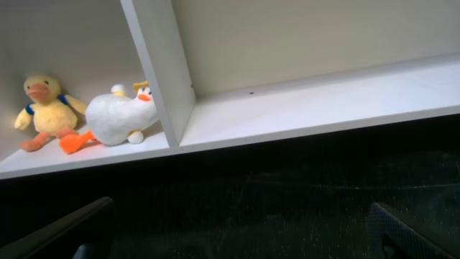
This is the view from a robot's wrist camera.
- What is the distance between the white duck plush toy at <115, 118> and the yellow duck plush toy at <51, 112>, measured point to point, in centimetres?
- Looks like 17.8 cm.
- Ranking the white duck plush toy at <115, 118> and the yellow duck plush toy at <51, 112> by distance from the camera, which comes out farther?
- That would be the yellow duck plush toy.
